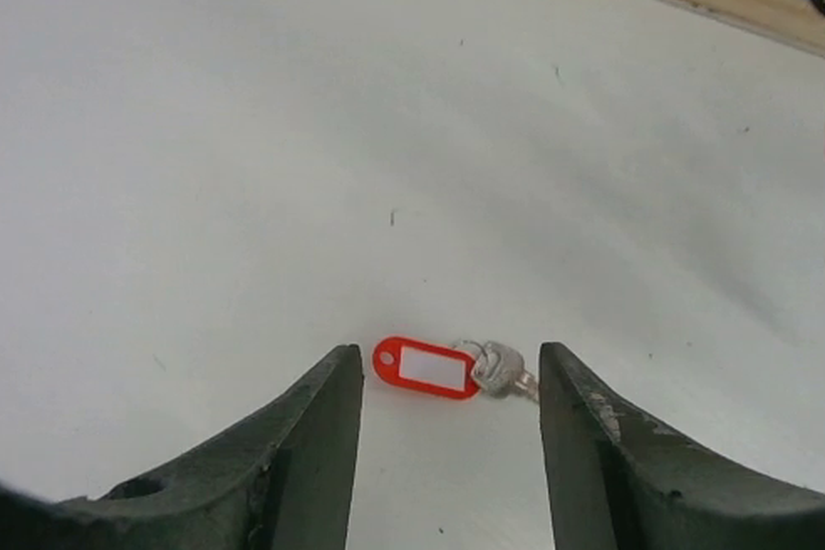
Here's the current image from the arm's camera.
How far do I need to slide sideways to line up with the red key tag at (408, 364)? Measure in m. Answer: 0.018 m to the left
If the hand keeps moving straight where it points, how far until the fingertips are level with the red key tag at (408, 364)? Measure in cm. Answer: 6.6 cm
